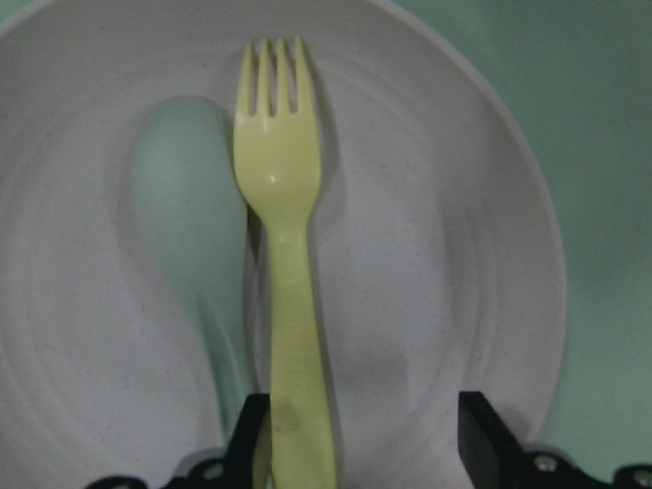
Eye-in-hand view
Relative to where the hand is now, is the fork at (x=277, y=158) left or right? left
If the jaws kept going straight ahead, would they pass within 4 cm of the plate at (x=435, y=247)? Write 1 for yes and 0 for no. 0
